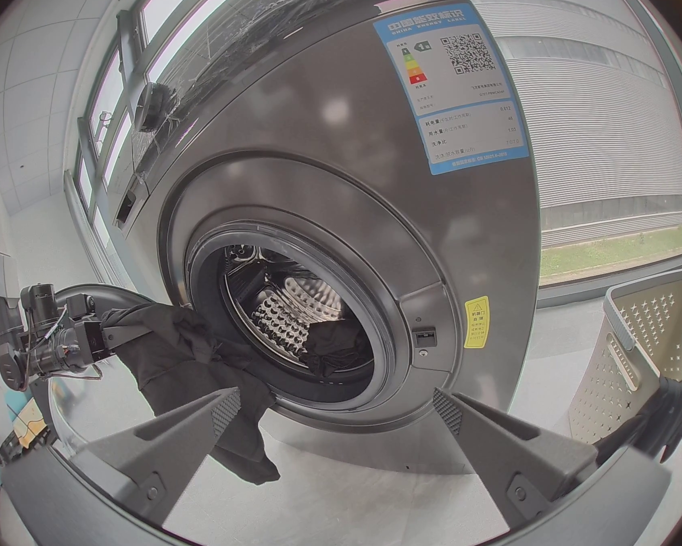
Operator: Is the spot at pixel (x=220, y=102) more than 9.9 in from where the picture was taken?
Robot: No
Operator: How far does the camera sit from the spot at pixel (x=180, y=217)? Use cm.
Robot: Roughly 21.7 cm
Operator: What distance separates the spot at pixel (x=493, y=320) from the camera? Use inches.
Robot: Roughly 5.8 in
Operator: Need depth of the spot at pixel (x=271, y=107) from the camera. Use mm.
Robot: Roughly 126 mm
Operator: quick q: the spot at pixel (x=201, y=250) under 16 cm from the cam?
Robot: No
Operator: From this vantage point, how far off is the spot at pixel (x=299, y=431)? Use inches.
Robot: Roughly 16.2 in
